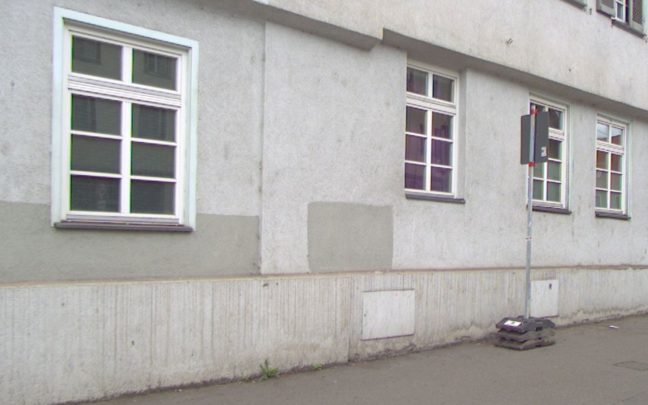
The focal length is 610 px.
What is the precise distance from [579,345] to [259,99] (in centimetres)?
498

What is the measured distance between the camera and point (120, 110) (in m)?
5.42

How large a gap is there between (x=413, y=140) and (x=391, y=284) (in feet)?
6.55

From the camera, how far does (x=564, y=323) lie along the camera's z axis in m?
9.05

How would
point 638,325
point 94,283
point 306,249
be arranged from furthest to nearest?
point 638,325, point 306,249, point 94,283

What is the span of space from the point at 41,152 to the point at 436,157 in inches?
195

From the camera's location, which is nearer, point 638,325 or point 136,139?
point 136,139

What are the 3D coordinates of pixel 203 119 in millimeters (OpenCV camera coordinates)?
(-1117, -733, 5790)

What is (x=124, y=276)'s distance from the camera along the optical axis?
5.29 metres

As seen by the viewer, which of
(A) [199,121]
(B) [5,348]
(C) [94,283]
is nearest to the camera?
(B) [5,348]

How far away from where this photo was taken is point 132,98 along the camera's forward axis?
550 centimetres

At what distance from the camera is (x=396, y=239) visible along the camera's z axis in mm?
7167

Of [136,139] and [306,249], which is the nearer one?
[136,139]

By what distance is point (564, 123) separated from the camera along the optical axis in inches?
378

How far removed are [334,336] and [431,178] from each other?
2539mm

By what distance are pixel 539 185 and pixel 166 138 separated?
587 centimetres

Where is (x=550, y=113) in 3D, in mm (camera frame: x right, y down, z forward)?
(3523, -1322, 9386)

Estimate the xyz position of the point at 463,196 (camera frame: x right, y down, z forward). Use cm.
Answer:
(181, -6, 778)

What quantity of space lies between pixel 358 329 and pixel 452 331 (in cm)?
154

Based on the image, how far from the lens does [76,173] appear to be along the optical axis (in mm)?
5198

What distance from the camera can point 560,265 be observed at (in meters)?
9.10

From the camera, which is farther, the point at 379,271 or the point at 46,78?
the point at 379,271

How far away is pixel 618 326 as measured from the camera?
29.9ft
